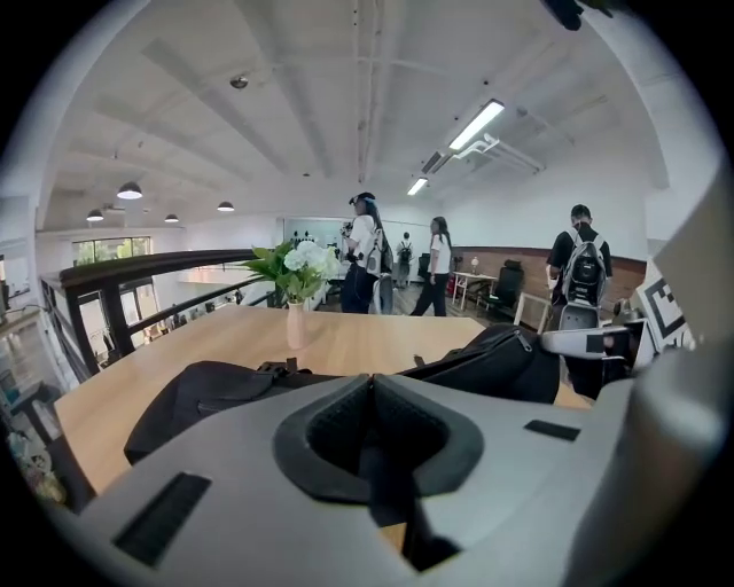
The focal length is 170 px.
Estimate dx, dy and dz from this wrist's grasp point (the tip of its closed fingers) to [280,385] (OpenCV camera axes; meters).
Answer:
(-0.099, 0.044, 0.045)

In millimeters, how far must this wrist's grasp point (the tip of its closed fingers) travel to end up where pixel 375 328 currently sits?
504

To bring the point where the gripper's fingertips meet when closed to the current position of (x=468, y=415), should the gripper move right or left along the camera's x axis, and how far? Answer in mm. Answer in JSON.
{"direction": "right", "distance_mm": 29}

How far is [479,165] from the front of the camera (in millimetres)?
2818

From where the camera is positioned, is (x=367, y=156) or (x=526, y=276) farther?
(x=367, y=156)

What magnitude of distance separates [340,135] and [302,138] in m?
0.835

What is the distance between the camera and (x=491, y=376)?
14.3cm

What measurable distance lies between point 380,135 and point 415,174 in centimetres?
182.6

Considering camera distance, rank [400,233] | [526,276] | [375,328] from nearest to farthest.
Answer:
[375,328] < [526,276] < [400,233]

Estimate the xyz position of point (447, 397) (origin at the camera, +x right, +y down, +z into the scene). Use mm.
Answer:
(36, 48, 67)

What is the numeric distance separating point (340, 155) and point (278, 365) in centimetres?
499.7

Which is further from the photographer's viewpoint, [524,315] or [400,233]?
[400,233]

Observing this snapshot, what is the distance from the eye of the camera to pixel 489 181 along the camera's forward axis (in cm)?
294.3

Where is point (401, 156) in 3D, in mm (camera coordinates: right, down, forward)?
(807, -3227, 3481)

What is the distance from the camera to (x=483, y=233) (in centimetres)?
336.1

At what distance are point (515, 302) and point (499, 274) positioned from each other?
0.707 m

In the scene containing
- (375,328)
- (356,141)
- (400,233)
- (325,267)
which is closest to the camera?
(325,267)

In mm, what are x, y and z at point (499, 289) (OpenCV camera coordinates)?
(2539, -36, 2884)

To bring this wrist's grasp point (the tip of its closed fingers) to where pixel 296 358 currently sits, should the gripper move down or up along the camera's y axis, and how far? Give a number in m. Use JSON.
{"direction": "down", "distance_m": 0.115}

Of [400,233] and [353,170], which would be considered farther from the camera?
[400,233]

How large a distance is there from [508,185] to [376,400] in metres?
4.189

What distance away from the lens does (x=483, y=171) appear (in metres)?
2.932

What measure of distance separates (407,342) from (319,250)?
14.77 inches

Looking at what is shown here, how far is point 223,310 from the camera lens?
62.8 cm

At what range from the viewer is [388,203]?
16.787 ft

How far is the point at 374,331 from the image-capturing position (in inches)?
22.83

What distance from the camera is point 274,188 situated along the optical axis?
15.165 feet
